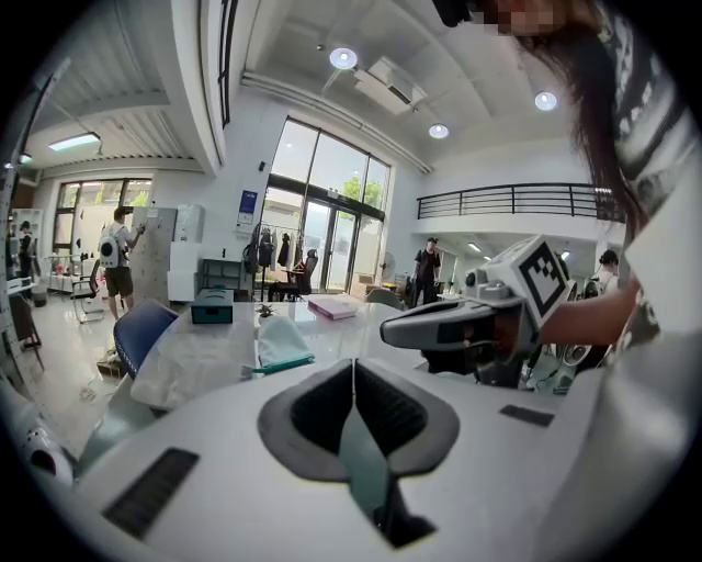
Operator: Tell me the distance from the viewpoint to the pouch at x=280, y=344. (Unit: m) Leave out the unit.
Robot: 0.43
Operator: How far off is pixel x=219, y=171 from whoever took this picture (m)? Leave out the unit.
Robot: 2.31
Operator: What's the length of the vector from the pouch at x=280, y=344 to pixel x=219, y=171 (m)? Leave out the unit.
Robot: 3.71
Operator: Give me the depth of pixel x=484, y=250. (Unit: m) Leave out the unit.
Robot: 4.73
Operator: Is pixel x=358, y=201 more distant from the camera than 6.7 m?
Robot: No
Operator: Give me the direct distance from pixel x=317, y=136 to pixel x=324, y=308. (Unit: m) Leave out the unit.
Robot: 4.51
